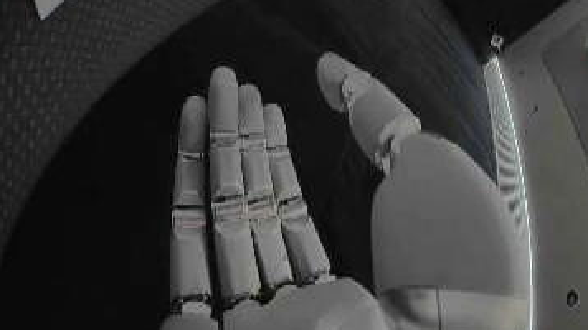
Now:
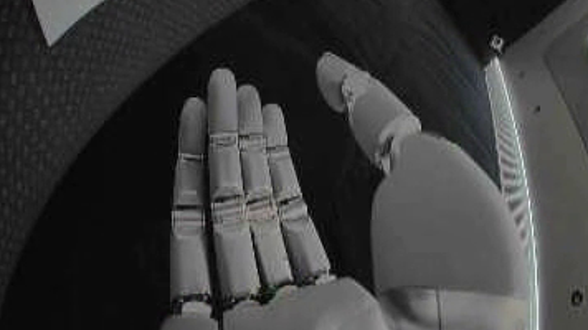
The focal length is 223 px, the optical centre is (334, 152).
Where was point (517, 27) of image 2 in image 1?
[517, 26]
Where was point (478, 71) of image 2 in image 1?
[477, 69]
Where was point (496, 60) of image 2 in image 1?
[495, 58]
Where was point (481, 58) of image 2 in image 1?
[480, 56]
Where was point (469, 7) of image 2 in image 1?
[470, 4]
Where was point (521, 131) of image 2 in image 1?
[519, 130]
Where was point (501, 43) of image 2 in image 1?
[501, 41]
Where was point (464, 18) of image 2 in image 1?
[465, 16]
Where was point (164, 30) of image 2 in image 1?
[158, 9]
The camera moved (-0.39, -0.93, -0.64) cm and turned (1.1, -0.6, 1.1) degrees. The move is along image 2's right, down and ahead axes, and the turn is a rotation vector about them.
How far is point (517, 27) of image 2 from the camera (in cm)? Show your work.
Match in image 1: (517, 26)
Lens distortion: too large to triangulate
Estimated depth ≈ 219.7 cm
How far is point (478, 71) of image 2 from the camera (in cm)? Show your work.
Match in image 1: (477, 69)
Lens distortion: too large to triangulate
Estimated depth ≈ 232.5 cm
